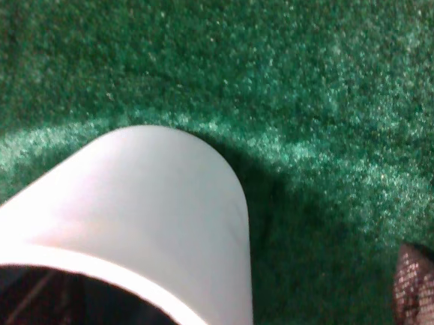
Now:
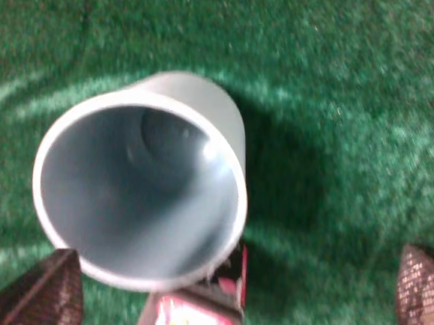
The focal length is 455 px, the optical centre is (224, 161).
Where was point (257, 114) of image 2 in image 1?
[264, 176]
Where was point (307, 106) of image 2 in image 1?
[337, 168]
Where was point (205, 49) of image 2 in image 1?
[188, 87]
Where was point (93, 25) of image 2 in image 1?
[24, 52]
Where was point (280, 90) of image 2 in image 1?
[298, 146]
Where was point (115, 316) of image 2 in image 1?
out of view
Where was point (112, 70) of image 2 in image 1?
[53, 116]
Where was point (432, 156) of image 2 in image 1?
out of view
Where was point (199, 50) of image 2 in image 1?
[179, 88]
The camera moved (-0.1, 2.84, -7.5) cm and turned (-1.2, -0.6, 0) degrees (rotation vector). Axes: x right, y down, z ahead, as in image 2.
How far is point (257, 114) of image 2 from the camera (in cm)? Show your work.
Match in image 1: (264, 176)
Lens distortion: small
With the camera's turn undone = (264, 176) rotated by (1.2, 0.6, 0) degrees = (269, 166)
Disparity in y = 166 - 114 = 52 px
Pixels from centre = 166 - 161 = 5 px
Depth = (focal length × move down - pixels from centre × move ahead) / disparity = (455 × 2.84 - 5 × (-7.5)) / 52 = (1292.2 - (-37.5)) / 52 = 1329.7 / 52 = 25.6 cm
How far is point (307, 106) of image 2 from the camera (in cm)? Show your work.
Match in image 1: (337, 168)
Lens distortion: small
With the camera's turn undone = (337, 168) rotated by (1.2, 0.6, 0) degrees = (342, 158)
Disparity in y = 158 - 106 = 52 px
Pixels from centre = 158 - 161 = -3 px
Depth = (focal length × move down - pixels from centre × move ahead) / disparity = (455 × 2.84 - (-3) × (-7.5)) / 52 = (1292.2 - 22.5) / 52 = 1269.7 / 52 = 24.4 cm
